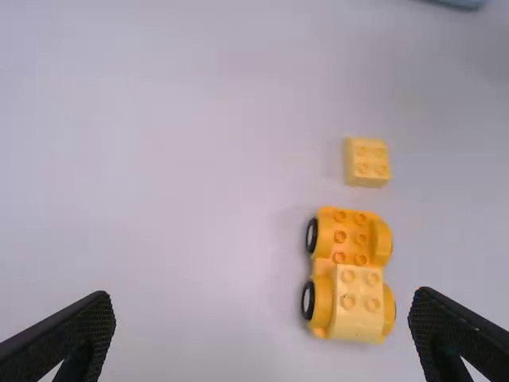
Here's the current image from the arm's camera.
**Question:** Is the strip of image to the left of the car wider than the strip to its right?
a: no
b: yes
**Answer:** b

**Question:** Relative to the car, does the gripper go toward or away from it when sliding slightly right in the camera's view?
a: away from
b: toward
**Answer:** b

**Question:** With pixel columns counted from the left edge, is the top block located at column 357, row 319's column minus the centre column positive or negative?
a: positive
b: negative
**Answer:** a

**Question:** Suppose I mirror this picture across its vertical axis. Would the top block located at column 357, row 319 then appear on the right or left?
a: right
b: left
**Answer:** b

